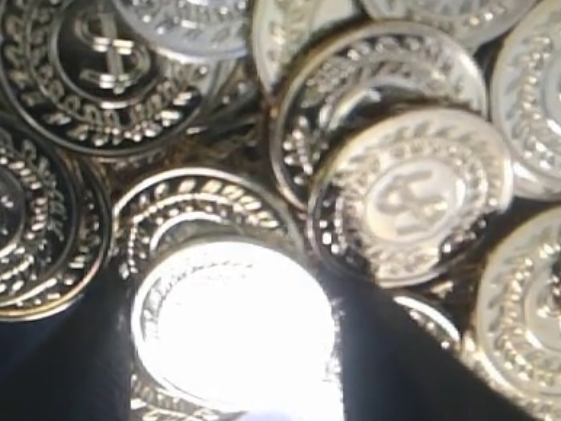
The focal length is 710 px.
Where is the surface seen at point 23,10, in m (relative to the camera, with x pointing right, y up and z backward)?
(-0.036, 0.028, -0.097)

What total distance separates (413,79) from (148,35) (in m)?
0.040

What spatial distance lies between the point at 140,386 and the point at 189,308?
18 mm

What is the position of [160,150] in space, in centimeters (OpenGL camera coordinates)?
(-1.8, 0.9, -10.9)

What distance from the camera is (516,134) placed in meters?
0.119

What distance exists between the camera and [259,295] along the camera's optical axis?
0.120 m

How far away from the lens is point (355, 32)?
104 millimetres

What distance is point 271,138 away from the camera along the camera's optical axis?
111mm

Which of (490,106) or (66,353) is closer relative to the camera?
(66,353)

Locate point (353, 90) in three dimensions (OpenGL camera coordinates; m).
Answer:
(0.011, 0.018, -0.108)

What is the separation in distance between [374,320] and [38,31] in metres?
0.063

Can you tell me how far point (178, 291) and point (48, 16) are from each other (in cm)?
4.8

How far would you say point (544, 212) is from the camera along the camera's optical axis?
123 millimetres

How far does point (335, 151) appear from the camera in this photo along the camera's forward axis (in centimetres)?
11.1

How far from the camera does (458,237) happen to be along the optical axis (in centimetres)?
12.3

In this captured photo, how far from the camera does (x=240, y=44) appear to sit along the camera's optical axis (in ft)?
0.343

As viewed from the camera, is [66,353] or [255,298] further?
[255,298]

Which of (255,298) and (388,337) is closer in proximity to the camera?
(388,337)

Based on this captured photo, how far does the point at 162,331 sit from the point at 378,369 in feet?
0.127

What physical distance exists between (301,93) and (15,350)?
0.065 metres

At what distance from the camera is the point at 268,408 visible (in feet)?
0.453
